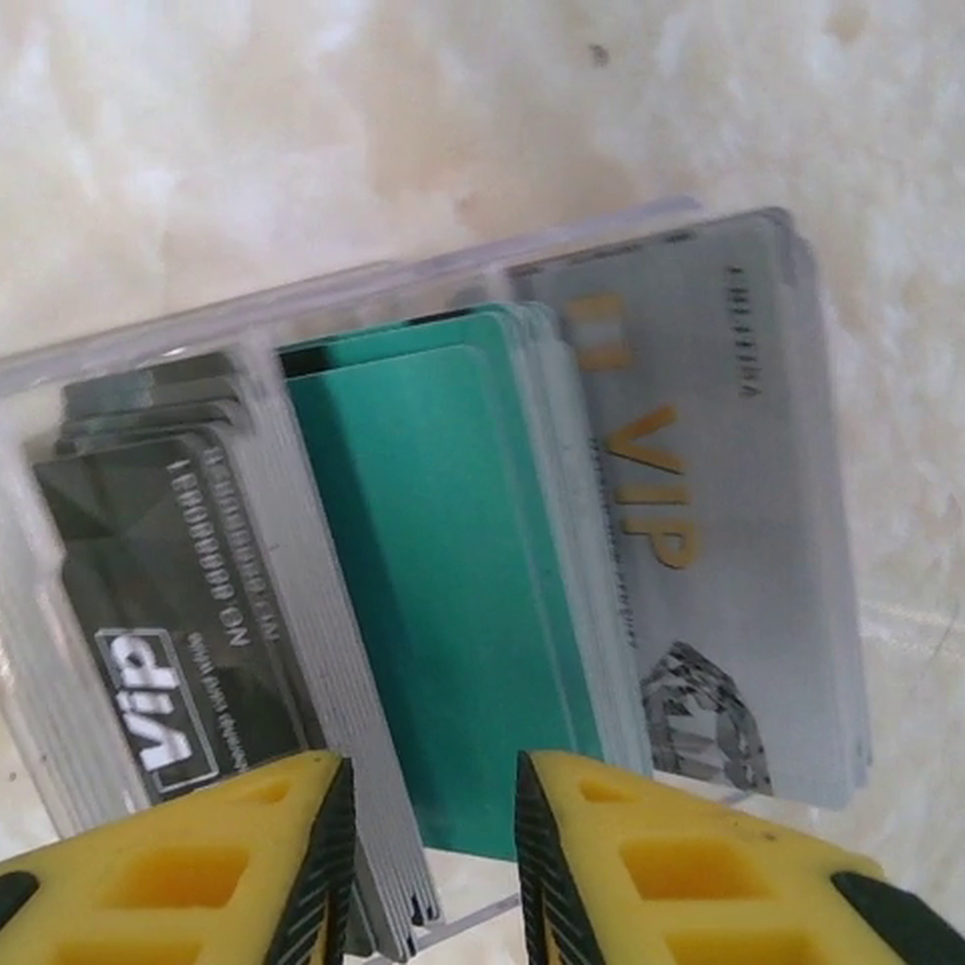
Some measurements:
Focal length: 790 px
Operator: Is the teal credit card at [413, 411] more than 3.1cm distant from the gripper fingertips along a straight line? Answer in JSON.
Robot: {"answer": true}
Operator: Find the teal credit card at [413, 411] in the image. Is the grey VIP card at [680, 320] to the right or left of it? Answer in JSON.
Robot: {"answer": "right"}
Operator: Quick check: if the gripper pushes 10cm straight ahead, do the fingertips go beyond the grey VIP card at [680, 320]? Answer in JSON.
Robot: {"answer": true}
